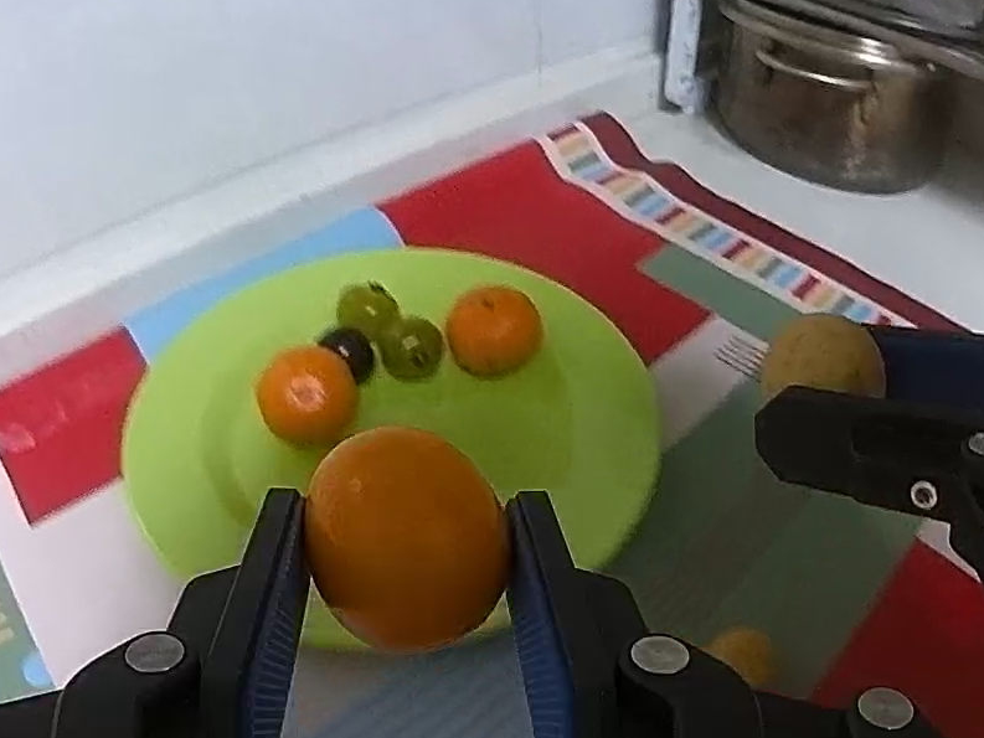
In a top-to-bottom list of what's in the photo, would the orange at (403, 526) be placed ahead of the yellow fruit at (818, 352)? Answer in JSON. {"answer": "no"}
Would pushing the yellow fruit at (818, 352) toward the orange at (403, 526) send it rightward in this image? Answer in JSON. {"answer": "no"}
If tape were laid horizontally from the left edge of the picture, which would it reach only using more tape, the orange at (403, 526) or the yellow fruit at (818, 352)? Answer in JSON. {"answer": "the yellow fruit"}
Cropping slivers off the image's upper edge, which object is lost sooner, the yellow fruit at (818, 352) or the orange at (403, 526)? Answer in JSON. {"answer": "the yellow fruit"}
